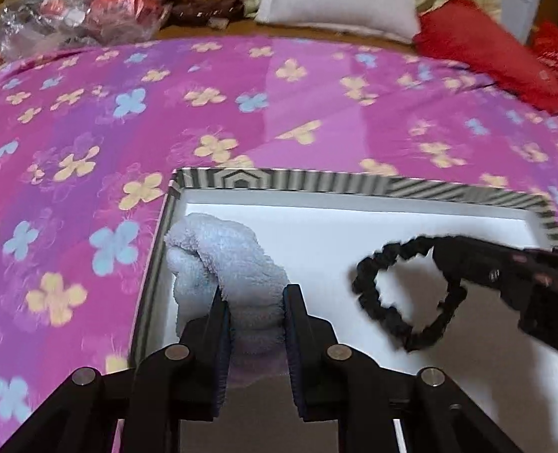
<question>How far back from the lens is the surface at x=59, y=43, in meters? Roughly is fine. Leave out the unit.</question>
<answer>0.41</answer>
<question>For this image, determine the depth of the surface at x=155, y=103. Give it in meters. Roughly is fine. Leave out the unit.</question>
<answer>0.30</answer>
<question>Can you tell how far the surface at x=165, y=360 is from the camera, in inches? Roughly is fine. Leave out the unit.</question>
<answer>3</answer>
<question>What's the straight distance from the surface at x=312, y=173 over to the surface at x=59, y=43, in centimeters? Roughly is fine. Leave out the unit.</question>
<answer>60</answer>
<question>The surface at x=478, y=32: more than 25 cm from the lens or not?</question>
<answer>Yep</answer>
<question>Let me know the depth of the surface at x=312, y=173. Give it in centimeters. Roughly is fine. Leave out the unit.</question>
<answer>20</answer>
